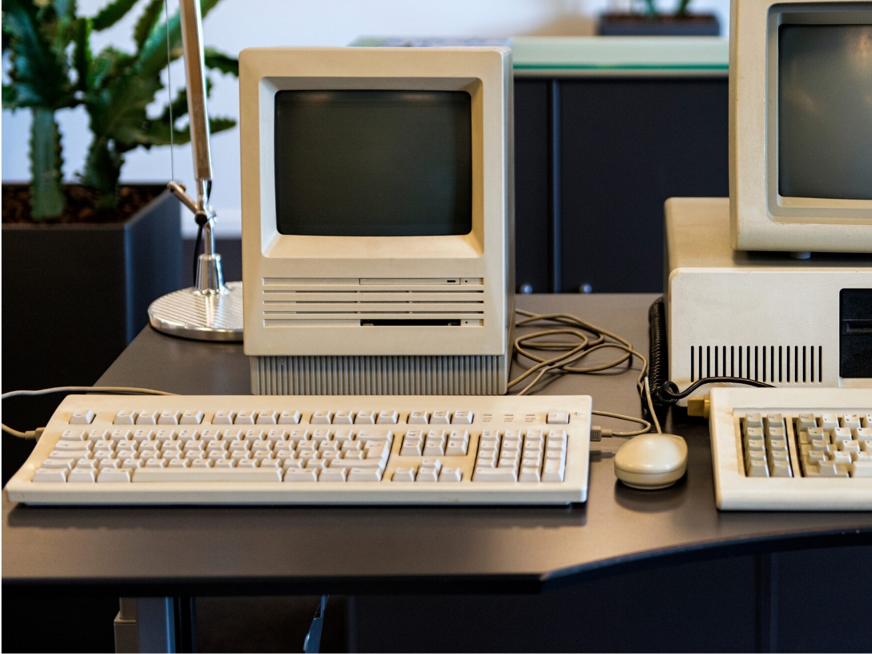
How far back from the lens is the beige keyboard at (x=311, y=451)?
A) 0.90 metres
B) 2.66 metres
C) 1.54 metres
C
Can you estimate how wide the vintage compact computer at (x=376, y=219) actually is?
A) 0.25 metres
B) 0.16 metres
A
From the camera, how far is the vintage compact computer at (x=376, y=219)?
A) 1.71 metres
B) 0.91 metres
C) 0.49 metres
A
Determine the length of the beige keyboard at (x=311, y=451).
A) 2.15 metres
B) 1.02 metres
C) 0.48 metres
C
